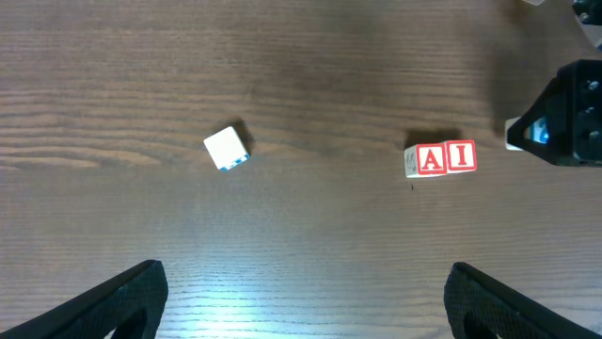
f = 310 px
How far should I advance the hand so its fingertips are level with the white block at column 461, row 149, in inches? About 8.0 inches
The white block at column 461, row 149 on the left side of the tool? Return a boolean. False
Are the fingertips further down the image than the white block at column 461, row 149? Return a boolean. True
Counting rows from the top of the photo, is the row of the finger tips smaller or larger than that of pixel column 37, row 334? Smaller
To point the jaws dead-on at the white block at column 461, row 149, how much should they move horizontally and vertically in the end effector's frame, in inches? Right: 6.0 inches; down: 1.6 inches
